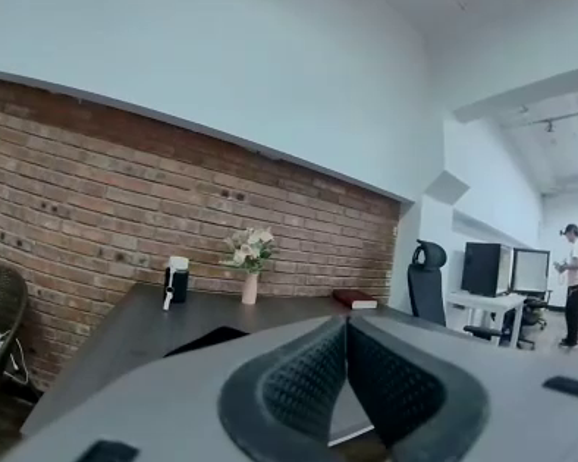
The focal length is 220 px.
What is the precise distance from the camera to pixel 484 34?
2.723 feet

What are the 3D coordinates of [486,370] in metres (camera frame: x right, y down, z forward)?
(0.057, 0.046, 0.046)

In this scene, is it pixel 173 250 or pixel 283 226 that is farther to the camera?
pixel 283 226

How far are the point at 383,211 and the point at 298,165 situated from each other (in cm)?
67.8

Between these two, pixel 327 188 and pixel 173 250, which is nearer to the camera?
pixel 173 250

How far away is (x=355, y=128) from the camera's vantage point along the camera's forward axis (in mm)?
1111

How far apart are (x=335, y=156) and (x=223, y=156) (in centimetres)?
54.9

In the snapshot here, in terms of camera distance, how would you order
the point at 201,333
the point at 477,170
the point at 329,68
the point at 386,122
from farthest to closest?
the point at 477,170 > the point at 386,122 > the point at 329,68 > the point at 201,333

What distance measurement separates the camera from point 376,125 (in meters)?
1.166

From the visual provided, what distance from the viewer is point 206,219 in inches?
39.45

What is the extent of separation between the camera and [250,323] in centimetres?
74.9

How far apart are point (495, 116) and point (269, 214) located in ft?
10.737

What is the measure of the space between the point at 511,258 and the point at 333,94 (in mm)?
2225

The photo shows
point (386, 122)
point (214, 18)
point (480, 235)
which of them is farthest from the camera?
point (480, 235)

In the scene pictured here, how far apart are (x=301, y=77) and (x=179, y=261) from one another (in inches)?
39.79

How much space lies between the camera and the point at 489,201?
1776 mm

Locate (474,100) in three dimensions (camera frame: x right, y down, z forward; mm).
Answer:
(1231, -889, 1000)

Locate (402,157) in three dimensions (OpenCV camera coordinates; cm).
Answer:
(73.1, -47.8, 125.5)

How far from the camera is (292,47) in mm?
943

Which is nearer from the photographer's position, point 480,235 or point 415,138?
point 415,138

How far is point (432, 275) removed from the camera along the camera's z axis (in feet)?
3.785

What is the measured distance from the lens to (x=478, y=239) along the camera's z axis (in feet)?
6.166

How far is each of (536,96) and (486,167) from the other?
4.205 ft
